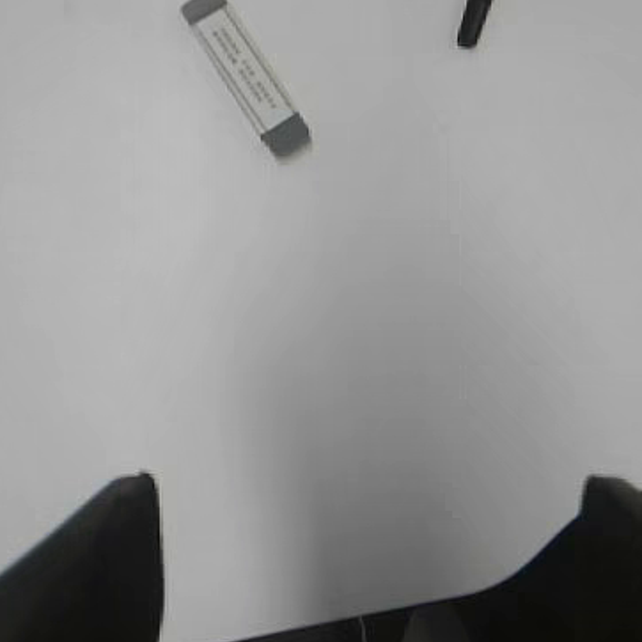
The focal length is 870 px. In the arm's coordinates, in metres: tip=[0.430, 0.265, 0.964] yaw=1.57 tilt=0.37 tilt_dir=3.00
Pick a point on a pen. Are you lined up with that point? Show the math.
Pen: at (472, 25)
Spot straight below the gripper: (328, 393)
Offset right in the picture ≈ 0.049 m
Offset up in the picture ≈ 0.129 m
Picture right, in the arm's axes = (cos(yaw), sin(yaw)) = (cos(1.57), sin(1.57)) = (0.001, 1.000)
Picture up, in the arm's axes = (-sin(yaw), cos(yaw)) = (-1.000, 0.001)
Move = offset right × picture right + offset up × picture up = 0.049 × (0.001, 1.000) + 0.129 × (-1.000, 0.001) = (-0.129, 0.049) m
New position = tip + move = (0.430, 0.265) + (-0.129, 0.049) = (0.301, 0.314) m
Length of the move = √((-0.129)² + 0.049²) = 0.138 m
Lined up (within 0.02 m)? 0.138 ≥ 0.02, so no
